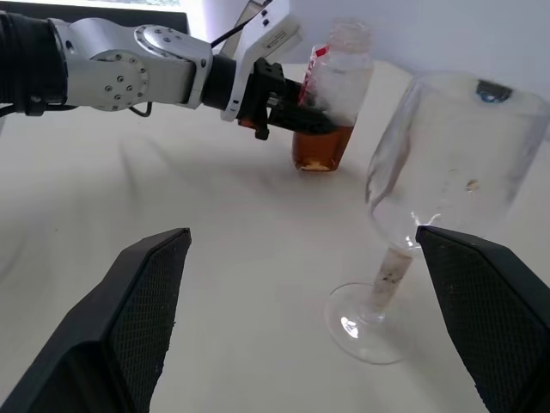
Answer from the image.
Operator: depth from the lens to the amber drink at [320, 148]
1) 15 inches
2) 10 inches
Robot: 1
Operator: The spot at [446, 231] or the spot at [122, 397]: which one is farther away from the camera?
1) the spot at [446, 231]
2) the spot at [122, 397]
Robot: 1
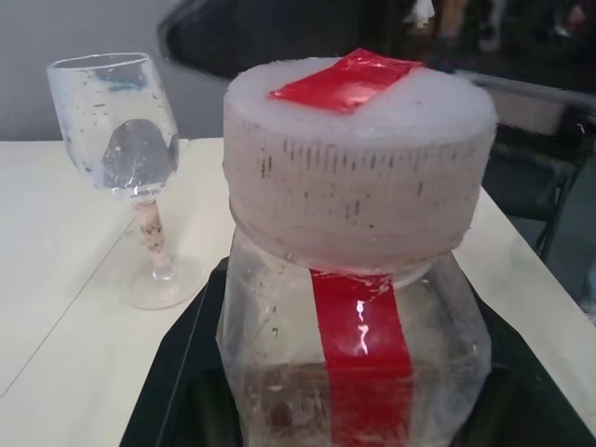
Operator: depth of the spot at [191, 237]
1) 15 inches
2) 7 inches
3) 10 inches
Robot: 1
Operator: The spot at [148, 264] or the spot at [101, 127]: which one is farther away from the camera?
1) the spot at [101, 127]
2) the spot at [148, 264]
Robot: 2
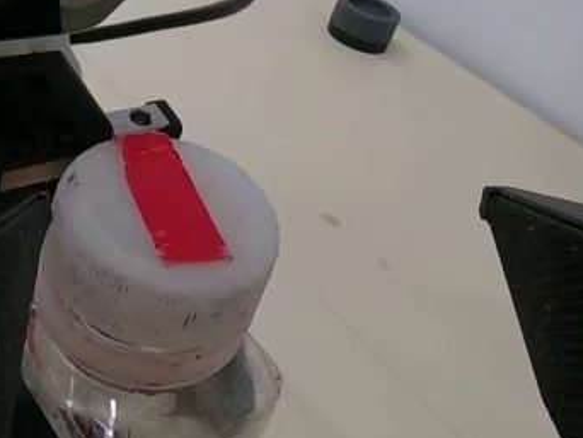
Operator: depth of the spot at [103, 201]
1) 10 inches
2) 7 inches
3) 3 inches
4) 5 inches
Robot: 4
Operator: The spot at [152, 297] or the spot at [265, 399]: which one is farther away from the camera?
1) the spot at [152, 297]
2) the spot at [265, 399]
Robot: 2
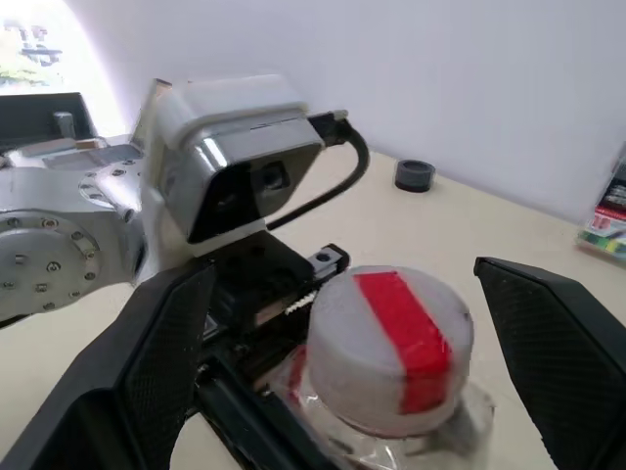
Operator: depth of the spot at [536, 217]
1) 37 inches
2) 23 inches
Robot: 2
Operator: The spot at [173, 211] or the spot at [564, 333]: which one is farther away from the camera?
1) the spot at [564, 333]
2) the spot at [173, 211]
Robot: 2
